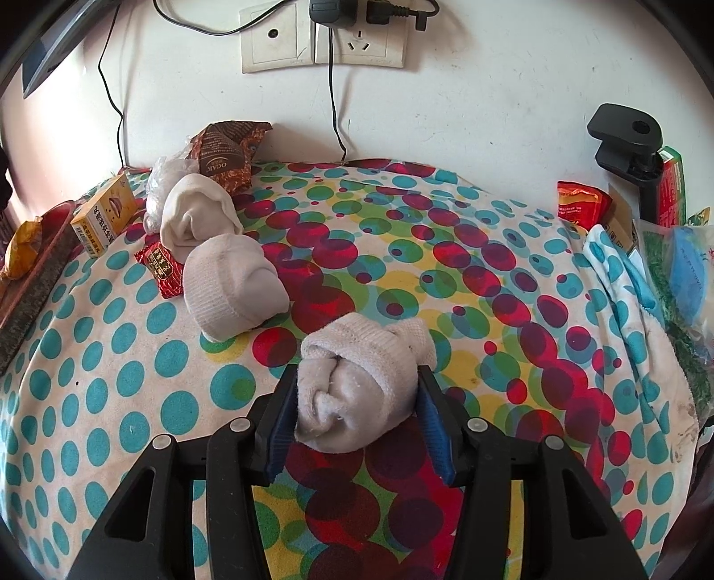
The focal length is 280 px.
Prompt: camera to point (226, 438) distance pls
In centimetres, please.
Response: 6.6 centimeters

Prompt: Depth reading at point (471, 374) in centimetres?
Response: 13.0 centimeters

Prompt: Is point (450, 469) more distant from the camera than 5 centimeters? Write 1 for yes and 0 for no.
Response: 1

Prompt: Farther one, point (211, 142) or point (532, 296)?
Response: point (211, 142)

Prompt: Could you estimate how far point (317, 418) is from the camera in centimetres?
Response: 9.0 centimeters

